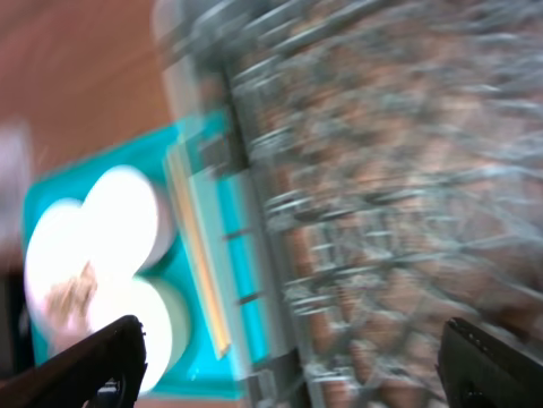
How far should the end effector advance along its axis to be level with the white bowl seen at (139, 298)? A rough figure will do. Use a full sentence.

To be level with the white bowl seen at (139, 298), the gripper must still advance 26 centimeters.

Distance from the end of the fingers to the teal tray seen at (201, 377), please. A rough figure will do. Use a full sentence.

The teal tray is located 37 centimeters from the end effector's fingertips.

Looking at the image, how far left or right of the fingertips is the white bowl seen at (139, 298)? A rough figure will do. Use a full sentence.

The lateral shift required before the jaws line up with the white bowl seen at (139, 298) is 17 centimeters to the left.

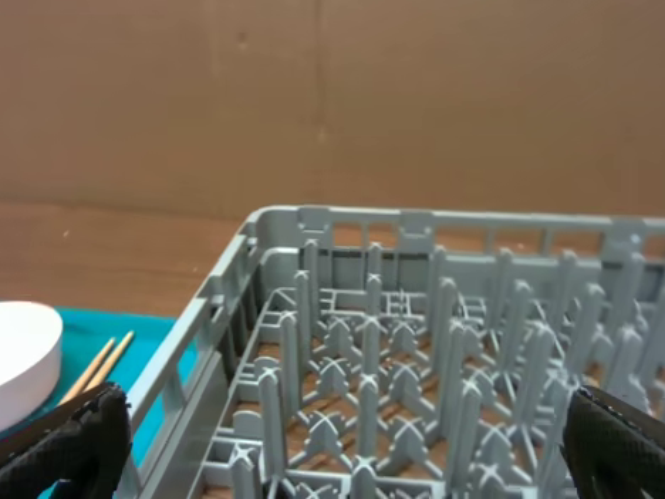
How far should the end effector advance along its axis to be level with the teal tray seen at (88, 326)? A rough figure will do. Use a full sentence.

To be level with the teal tray, the gripper must still advance 28 centimeters.

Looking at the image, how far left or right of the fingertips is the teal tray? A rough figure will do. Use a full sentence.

The lateral shift required before the jaws line up with the teal tray is 24 centimeters to the left.

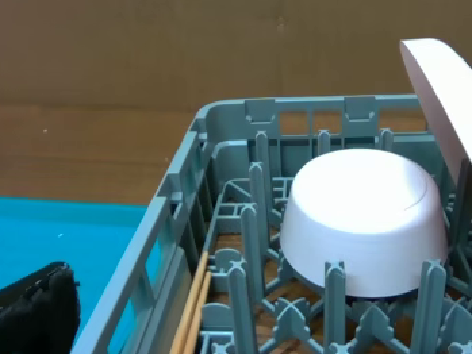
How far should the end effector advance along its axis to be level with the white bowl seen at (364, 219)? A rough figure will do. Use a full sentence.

To be level with the white bowl seen at (364, 219), the gripper must still advance 14 centimeters.

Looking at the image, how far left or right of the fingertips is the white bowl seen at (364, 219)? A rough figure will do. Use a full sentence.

The lateral shift required before the jaws line up with the white bowl seen at (364, 219) is 5 centimeters to the right.

